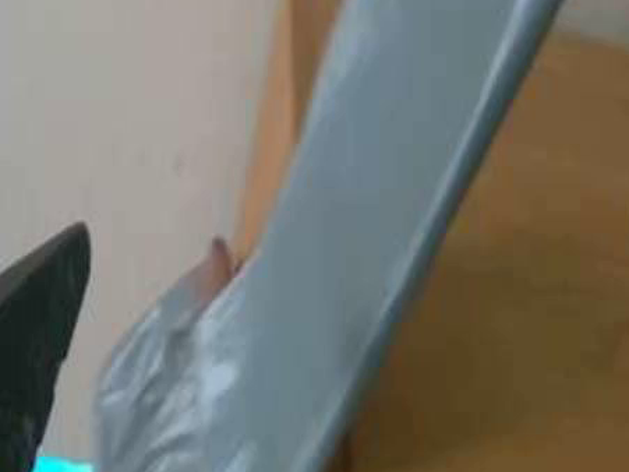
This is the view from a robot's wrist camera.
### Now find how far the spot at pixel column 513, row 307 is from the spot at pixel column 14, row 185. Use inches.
Approximately 15.0 in.

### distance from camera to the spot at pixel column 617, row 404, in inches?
Depth: 9.3 in.

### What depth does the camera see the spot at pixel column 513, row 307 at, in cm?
Approximately 25.4 cm.

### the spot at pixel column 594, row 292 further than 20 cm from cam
Yes.

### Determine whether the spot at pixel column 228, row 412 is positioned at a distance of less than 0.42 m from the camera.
Yes.

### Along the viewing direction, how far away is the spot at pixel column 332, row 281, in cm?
About 16.7 cm.

